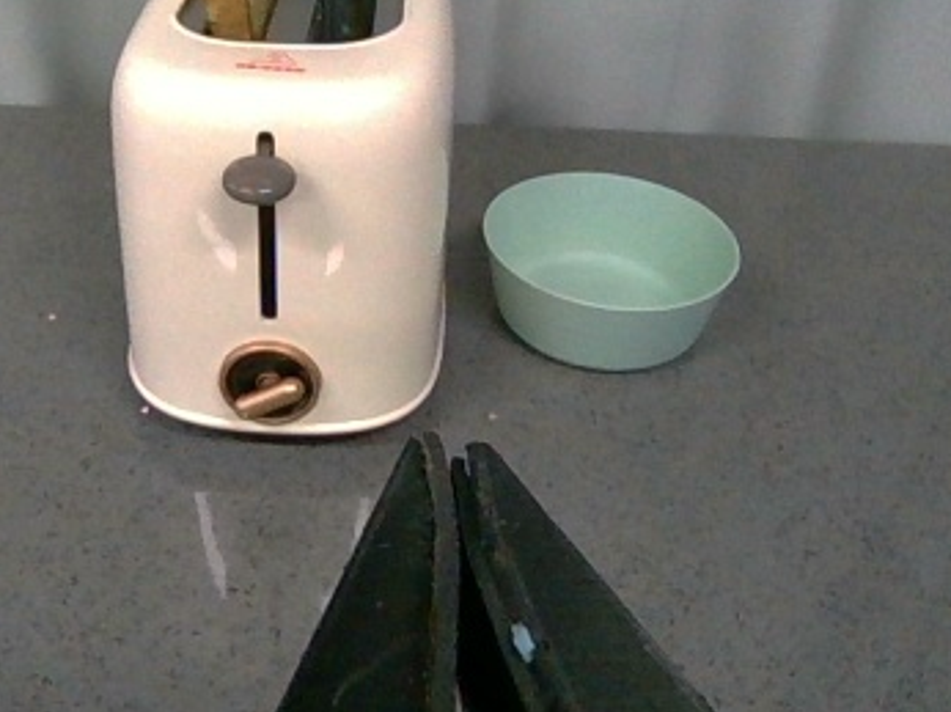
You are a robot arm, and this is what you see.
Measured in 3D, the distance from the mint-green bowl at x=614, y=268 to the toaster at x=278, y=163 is 26.3 cm.
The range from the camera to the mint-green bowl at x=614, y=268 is 56.9 cm.
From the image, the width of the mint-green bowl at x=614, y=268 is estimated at 11.3 cm.
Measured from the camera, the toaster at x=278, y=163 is 36.6 cm away.
